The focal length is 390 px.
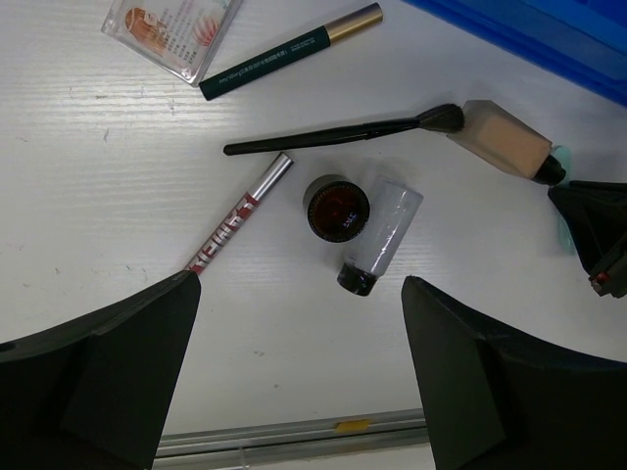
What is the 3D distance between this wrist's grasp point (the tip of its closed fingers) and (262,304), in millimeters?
184

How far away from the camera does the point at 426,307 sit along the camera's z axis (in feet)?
0.39

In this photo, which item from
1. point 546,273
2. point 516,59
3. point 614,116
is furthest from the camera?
point 546,273

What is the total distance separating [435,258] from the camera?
0.34m

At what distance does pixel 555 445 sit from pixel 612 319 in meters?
0.43

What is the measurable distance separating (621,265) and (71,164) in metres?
0.38

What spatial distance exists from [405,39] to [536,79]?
112mm

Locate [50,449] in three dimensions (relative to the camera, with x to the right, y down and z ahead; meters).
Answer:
(-0.049, 0.039, 0.071)

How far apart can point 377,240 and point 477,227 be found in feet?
0.34

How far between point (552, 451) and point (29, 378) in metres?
0.09

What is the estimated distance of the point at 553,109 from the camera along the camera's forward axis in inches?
12.04

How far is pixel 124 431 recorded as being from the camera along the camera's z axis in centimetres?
9.5

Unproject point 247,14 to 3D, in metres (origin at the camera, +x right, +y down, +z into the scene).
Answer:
(-0.044, -0.149, 0.252)

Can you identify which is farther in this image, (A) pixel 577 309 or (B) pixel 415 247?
(A) pixel 577 309

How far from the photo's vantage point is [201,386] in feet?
1.13

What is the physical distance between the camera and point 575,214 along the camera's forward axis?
30.2 cm

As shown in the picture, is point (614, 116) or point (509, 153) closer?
point (509, 153)

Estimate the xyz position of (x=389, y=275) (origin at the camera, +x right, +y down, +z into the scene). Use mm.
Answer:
(66, 32, 335)

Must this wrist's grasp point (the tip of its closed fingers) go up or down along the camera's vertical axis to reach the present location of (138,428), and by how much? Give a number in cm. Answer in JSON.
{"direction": "down", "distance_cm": 3.4}

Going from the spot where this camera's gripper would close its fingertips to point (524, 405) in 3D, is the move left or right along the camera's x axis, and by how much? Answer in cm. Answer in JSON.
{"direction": "right", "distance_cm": 4.1}

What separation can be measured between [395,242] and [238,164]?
13.1 cm

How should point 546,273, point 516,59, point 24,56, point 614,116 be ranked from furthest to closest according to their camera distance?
point 546,273, point 614,116, point 516,59, point 24,56

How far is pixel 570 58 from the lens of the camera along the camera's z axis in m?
0.26

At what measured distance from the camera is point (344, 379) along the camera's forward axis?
365mm

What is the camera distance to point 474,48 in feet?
0.92

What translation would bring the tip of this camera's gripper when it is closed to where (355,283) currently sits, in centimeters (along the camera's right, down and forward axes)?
(3.8, 1.8, 15.0)
